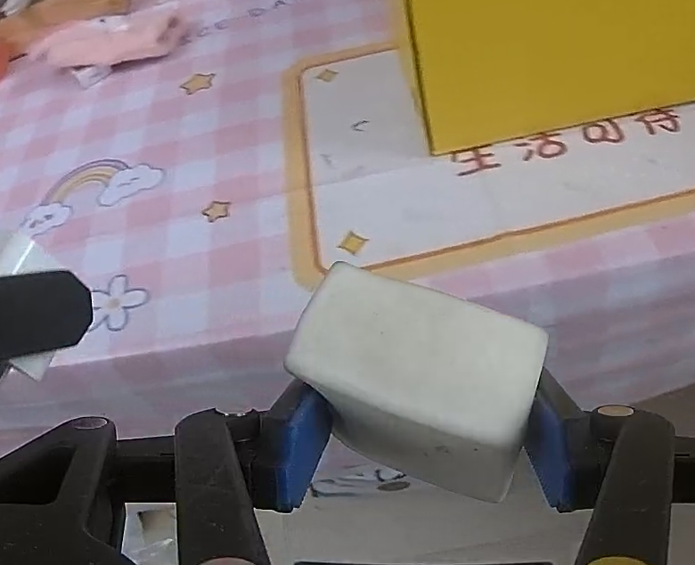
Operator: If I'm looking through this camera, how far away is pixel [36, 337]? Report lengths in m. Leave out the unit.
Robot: 0.114
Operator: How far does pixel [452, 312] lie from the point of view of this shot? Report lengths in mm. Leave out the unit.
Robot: 120
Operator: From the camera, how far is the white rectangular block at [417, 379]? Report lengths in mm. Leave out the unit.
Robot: 115
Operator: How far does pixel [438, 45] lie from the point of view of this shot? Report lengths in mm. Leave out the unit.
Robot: 293
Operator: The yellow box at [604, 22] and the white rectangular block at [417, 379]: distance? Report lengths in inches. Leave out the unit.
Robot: 9.8
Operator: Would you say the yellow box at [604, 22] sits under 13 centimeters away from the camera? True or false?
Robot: False
